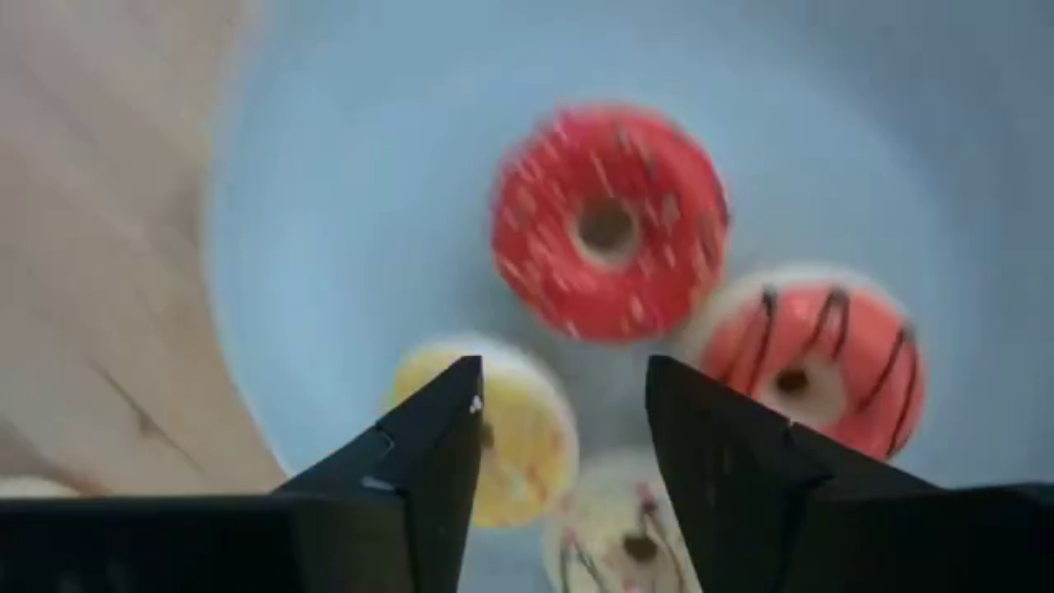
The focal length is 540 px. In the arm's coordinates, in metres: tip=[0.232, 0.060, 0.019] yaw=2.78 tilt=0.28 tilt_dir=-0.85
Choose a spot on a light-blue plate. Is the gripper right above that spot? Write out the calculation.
Light-blue plate: pixel (865, 106)
Where the gripper would land: (592, 345)
Offset right in the picture ≈ 0.056 m
Offset up in the picture ≈ 0.056 m
Picture right, in the arm's axes = (cos(yaw), sin(yaw)) = (cos(2.78), sin(2.78)) = (-0.935, 0.354)
Picture up, in the arm's axes = (-sin(yaw), cos(yaw)) = (-0.354, -0.935)
Move = offset right × picture right + offset up × picture up = 0.056 × (-0.935, 0.354) + 0.056 × (-0.354, -0.935) = (-0.072, -0.033) m
New position = tip + move = (0.232, 0.060) + (-0.072, -0.033) = (0.160, 0.027) m
Length of the move = √((-0.072)² + (-0.033)²) = 0.079 m
Lined up (within 0.02 m)? 0.079 ≥ 0.02, so no
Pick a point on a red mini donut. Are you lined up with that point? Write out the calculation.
Red mini donut: pixel (610, 208)
Where the gripper would land: (592, 345)
Offset right in the picture ≈ 0.005 m
Offset up in the picture ≈ 0.035 m
Picture right, in the arm's axes = (cos(yaw), sin(yaw)) = (cos(2.78), sin(2.78)) = (-0.935, 0.354)
Picture up, in the arm's axes = (-sin(yaw), cos(yaw)) = (-0.354, -0.935)
Move = offset right × picture right + offset up × picture up = 0.005 × (-0.935, 0.354) + 0.035 × (-0.354, -0.935) = (-0.017, -0.031) m
New position = tip + move = (0.232, 0.060) + (-0.017, -0.031) = (0.215, 0.029) m
Length of the move = √((-0.017)² + (-0.031)²) = 0.035 m
Lined up (within 0.02 m)? 0.035 ≥ 0.02, so no
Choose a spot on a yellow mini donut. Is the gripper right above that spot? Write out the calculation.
Yellow mini donut: pixel (529, 463)
Where the gripper would land: (592, 345)
Offset right in the picture ≈ -0.010 m
Offset up in the picture ≈ -0.020 m
Picture right, in the arm's axes = (cos(yaw), sin(yaw)) = (cos(2.78), sin(2.78)) = (-0.935, 0.354)
Picture up, in the arm's axes = (-sin(yaw), cos(yaw)) = (-0.354, -0.935)
Move = offset right × picture right + offset up × picture up = -0.010 × (-0.935, 0.354) + (-0.020) × (-0.354, -0.935) = (0.016, 0.015) m
New position = tip + move = (0.232, 0.060) + (0.016, 0.015) = (0.248, 0.075) m
Length of the move = √(0.016² + 0.015²) = 0.022 m
Lined up (within 0.02 m)? 0.022 ≥ 0.02, so no
